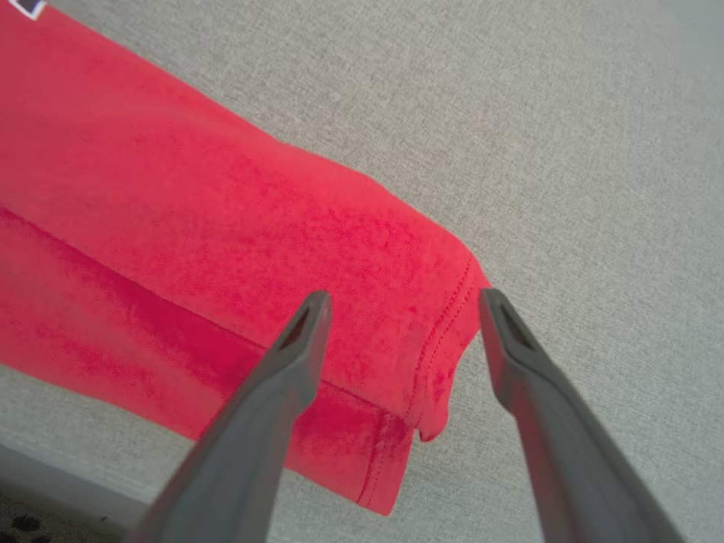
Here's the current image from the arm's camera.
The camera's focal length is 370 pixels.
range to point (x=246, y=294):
154 mm
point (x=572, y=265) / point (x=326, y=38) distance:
189 mm
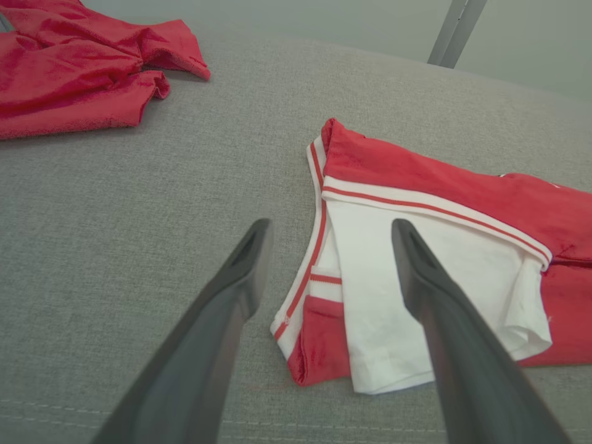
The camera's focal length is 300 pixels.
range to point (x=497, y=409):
50 mm
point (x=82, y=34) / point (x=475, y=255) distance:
363 mm
